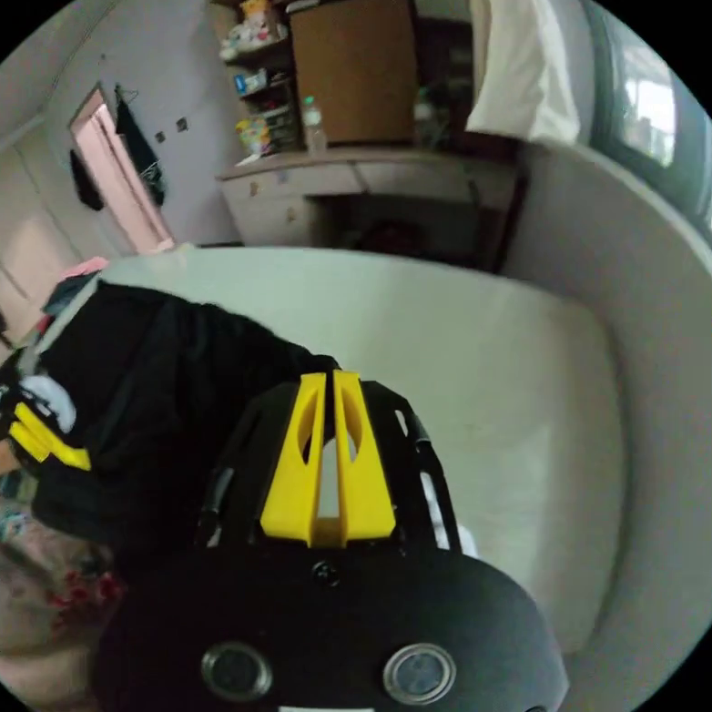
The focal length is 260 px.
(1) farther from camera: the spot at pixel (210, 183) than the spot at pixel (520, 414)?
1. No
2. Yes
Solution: 2. Yes
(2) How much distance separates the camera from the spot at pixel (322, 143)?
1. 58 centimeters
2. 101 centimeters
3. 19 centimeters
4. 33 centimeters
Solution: 2. 101 centimeters
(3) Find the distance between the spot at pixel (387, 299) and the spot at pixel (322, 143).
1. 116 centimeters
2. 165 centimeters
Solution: 1. 116 centimeters
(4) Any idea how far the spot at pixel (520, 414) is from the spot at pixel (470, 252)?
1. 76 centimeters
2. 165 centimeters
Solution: 2. 165 centimeters
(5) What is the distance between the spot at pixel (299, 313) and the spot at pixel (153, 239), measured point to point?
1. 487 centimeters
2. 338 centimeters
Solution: 2. 338 centimeters
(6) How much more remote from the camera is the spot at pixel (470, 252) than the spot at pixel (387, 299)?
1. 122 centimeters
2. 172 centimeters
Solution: 1. 122 centimeters
